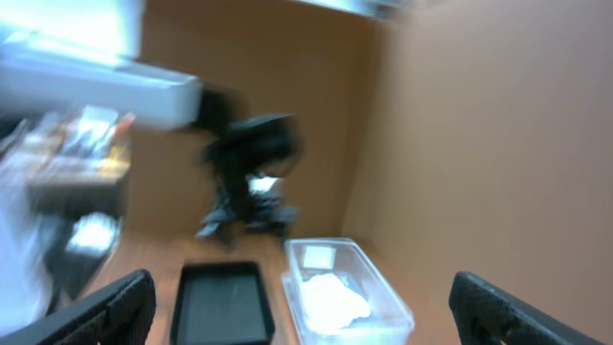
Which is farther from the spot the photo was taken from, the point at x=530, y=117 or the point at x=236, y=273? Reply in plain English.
The point at x=236, y=273, I'd say.
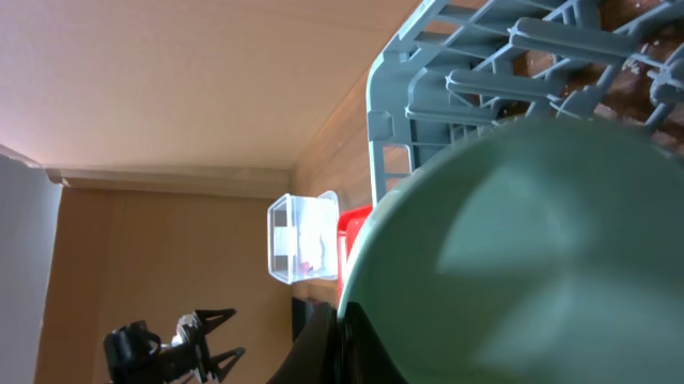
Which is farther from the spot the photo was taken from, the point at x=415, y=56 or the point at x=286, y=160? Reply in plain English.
The point at x=286, y=160, I'd say.
